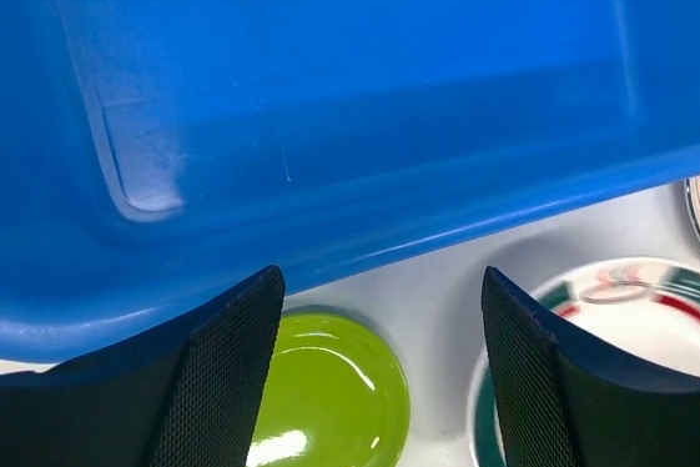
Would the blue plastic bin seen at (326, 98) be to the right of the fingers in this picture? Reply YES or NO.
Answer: NO
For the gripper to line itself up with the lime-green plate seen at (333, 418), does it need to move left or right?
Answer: Left
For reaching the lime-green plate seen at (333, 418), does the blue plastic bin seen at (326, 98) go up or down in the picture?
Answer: Down
